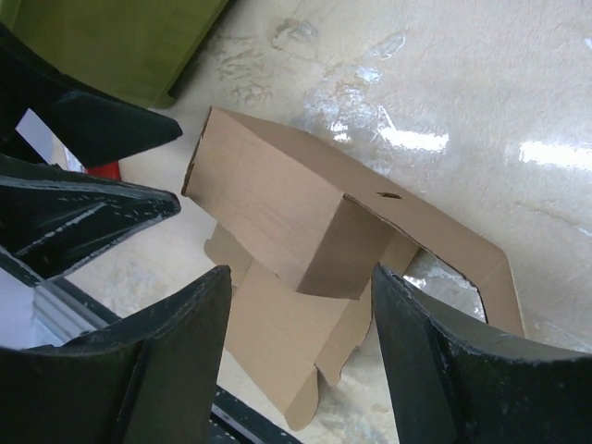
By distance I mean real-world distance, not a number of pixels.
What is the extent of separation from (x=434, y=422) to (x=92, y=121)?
0.254 m

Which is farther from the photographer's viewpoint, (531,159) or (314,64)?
(314,64)

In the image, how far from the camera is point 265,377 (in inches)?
13.30

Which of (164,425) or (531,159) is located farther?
(531,159)

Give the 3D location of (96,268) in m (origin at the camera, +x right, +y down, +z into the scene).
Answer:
(-0.297, 0.059, 0.519)

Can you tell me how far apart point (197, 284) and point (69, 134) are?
187 millimetres

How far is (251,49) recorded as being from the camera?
325mm

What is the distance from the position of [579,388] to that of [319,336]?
0.883 ft

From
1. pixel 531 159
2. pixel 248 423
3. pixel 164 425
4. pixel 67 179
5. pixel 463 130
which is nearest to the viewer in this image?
pixel 164 425

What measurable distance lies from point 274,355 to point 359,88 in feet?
0.779

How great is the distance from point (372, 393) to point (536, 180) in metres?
0.186

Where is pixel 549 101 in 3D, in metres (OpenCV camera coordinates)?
(0.137, -0.070, 0.200)

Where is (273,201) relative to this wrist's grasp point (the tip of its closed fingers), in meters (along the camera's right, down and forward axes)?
(-0.014, -0.032, 0.039)

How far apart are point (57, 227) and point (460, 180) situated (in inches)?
9.06

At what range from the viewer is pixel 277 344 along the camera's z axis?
0.327 meters

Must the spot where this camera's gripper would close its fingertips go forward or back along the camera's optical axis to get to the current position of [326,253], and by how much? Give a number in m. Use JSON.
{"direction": "forward", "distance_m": 0.030}

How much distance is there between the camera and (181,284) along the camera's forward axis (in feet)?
1.328

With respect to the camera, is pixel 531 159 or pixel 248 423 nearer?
pixel 531 159

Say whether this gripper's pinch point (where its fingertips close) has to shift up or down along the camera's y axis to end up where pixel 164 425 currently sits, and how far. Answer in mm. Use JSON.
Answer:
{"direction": "down", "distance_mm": 25}

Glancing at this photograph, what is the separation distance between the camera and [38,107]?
0.222 m

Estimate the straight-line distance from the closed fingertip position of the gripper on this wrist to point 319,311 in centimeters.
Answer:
15.8

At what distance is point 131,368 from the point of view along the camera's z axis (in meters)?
0.064

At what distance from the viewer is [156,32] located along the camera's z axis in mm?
299

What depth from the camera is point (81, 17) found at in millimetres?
255

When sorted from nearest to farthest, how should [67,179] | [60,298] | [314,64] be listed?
1. [67,179]
2. [314,64]
3. [60,298]

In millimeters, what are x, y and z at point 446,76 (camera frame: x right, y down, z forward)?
(92, -97, 231)

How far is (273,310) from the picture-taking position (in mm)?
328
